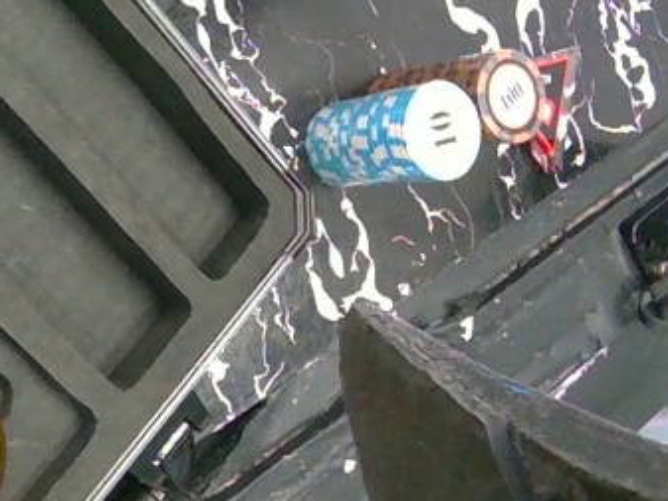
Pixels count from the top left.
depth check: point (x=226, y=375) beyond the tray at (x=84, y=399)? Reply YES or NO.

YES

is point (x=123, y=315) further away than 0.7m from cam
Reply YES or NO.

NO

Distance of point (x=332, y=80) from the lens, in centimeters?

approx. 41.0cm

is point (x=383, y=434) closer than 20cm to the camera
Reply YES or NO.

YES

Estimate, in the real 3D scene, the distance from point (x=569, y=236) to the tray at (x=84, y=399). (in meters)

approx. 0.318m

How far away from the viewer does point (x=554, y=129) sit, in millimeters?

approx. 492mm

